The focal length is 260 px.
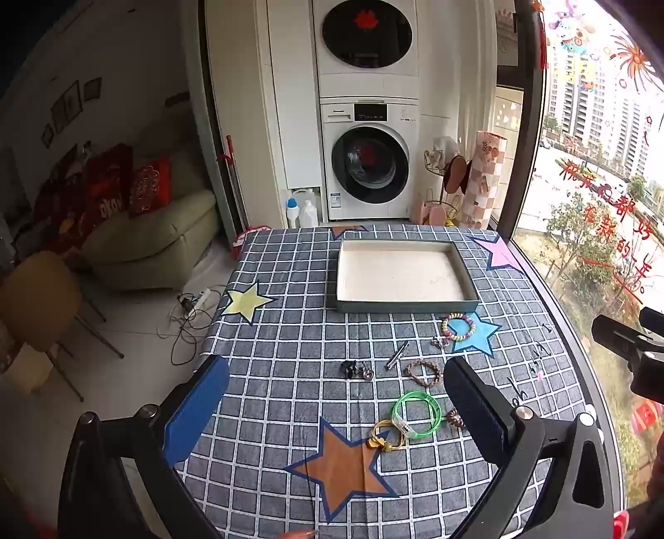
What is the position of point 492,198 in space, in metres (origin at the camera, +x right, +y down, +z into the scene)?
(0.833, -0.447, 1.115)

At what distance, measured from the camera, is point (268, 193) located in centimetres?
132.8

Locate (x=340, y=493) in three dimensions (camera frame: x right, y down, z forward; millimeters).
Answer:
(9, 286, 263)

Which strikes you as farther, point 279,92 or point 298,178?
point 298,178

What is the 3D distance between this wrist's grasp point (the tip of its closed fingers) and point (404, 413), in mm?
292

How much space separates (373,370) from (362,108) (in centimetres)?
144.0

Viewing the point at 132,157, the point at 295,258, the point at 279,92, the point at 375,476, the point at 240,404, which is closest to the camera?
the point at 375,476

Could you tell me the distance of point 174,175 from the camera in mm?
1338

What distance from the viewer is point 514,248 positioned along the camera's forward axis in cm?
123.9

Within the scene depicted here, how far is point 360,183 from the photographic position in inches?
60.69

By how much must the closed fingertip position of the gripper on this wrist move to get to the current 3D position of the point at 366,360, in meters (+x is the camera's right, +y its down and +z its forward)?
(0.054, 0.098, 0.292)

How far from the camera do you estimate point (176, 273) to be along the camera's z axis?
46.29 inches

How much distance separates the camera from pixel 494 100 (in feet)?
3.127

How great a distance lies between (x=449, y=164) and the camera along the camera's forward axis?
1.253m

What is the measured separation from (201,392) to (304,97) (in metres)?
1.605

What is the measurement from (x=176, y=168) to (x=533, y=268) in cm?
225.7

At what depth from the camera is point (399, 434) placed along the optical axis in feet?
1.059

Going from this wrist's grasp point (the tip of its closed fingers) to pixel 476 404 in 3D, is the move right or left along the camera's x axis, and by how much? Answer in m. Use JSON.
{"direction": "right", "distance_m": 0.054}

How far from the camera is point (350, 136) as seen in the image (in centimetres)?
132.7

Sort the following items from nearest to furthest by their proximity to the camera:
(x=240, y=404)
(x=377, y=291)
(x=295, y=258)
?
(x=240, y=404)
(x=377, y=291)
(x=295, y=258)

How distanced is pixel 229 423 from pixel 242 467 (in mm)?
79

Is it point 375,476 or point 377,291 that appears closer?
point 375,476

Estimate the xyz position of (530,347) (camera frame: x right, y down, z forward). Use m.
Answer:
(0.395, 0.129, 0.395)

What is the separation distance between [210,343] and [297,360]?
18.4cm

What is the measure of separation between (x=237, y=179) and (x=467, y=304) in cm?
124.2

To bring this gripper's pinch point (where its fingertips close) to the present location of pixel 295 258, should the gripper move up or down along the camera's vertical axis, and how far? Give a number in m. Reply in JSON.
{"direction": "up", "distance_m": 0.098}

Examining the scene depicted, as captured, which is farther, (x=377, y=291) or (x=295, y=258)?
(x=295, y=258)
